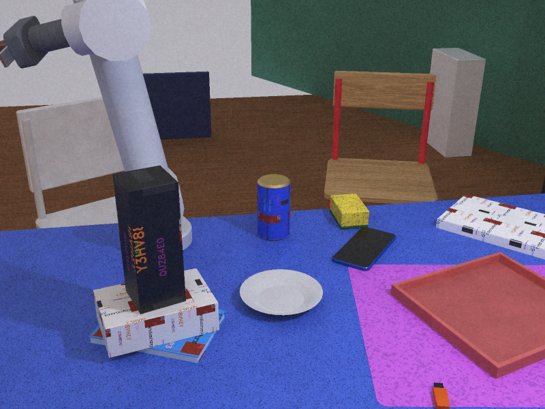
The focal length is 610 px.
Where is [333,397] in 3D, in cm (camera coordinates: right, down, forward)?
(8.3, 26.1, 82.3)

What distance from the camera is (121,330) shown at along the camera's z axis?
2.836 ft

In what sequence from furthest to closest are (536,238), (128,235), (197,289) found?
(536,238) > (197,289) > (128,235)

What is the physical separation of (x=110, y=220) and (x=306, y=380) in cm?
144.4

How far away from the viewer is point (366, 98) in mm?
2585

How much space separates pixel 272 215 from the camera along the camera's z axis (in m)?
1.20

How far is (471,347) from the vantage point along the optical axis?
89.1cm

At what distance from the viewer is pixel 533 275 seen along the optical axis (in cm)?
107.8

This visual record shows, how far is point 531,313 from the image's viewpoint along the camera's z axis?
995mm

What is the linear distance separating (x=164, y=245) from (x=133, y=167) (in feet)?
0.97

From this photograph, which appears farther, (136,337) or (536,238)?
(536,238)

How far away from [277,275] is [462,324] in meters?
0.32

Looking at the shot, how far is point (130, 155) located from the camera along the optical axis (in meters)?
1.10

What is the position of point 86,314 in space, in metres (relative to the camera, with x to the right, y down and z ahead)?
(-0.304, 0.180, 0.994)

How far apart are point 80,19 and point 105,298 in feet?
1.35

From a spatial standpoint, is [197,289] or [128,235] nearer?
[128,235]

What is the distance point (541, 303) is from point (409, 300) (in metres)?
0.23

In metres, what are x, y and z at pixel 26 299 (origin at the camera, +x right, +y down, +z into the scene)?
(-0.418, 0.162, 1.032)

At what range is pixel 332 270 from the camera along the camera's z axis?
3.690 feet

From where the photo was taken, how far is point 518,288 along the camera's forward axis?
1066mm

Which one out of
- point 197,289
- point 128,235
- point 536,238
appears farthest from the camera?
point 536,238

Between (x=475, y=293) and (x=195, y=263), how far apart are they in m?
0.51

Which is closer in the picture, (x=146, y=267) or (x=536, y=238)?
(x=146, y=267)
